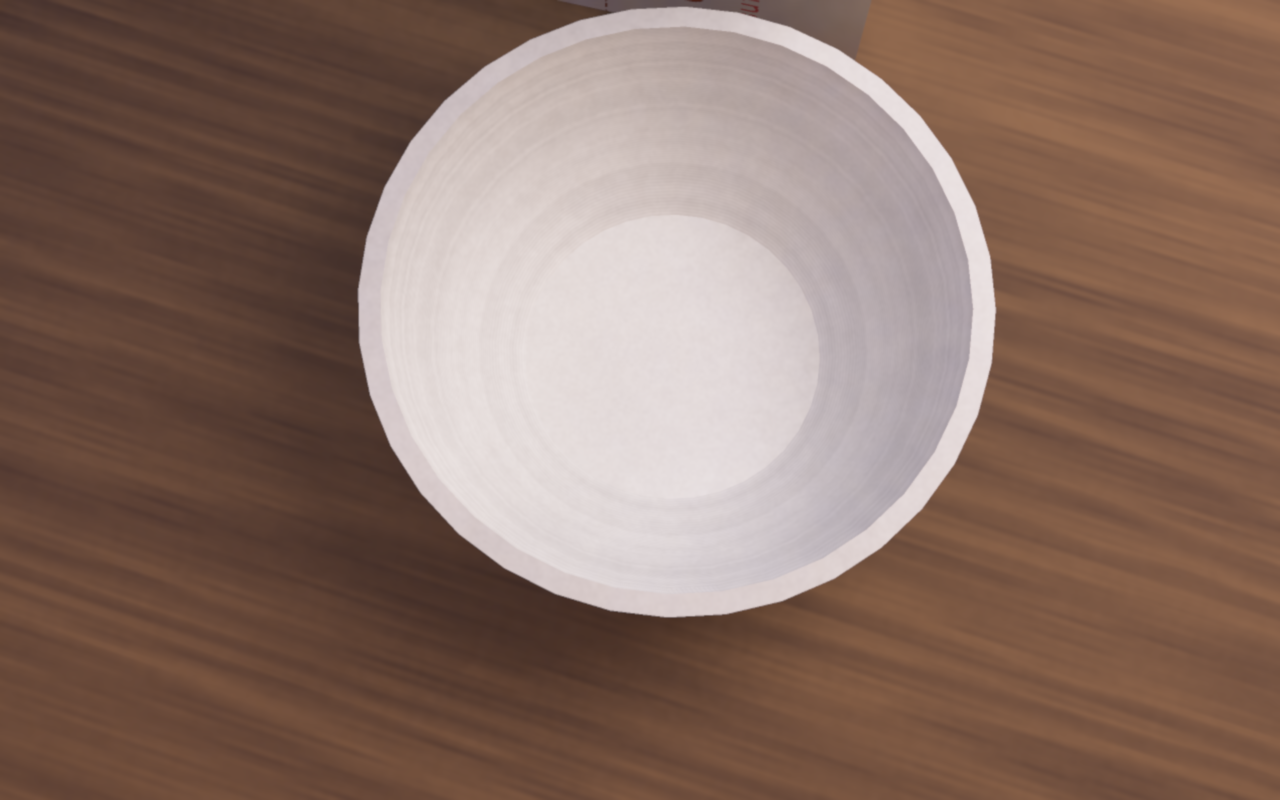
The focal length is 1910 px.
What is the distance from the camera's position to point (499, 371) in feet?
0.92

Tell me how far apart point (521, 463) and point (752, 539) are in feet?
0.12

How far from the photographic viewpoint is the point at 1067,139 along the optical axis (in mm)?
298

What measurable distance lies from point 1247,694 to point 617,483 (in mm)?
96

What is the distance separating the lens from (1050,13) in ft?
1.00

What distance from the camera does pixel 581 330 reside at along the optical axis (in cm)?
28.6

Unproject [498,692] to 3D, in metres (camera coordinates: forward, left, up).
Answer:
(0.277, 0.020, -0.042)

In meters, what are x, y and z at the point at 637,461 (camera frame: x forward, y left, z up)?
(0.281, 0.000, -0.009)

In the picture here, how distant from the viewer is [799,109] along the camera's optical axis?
276mm

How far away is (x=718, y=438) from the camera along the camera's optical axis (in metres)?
0.28

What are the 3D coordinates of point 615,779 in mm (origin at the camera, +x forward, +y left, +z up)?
(274, 4, -54)

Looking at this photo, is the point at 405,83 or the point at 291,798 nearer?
the point at 291,798

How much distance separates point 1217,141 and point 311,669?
0.16 meters

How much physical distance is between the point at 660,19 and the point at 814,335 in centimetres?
5.2

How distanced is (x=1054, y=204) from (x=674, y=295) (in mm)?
61

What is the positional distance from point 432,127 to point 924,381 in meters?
0.08

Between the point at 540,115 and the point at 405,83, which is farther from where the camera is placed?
the point at 405,83

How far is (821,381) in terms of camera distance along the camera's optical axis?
0.931 feet

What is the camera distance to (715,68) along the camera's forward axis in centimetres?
27.5

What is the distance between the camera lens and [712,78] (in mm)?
277
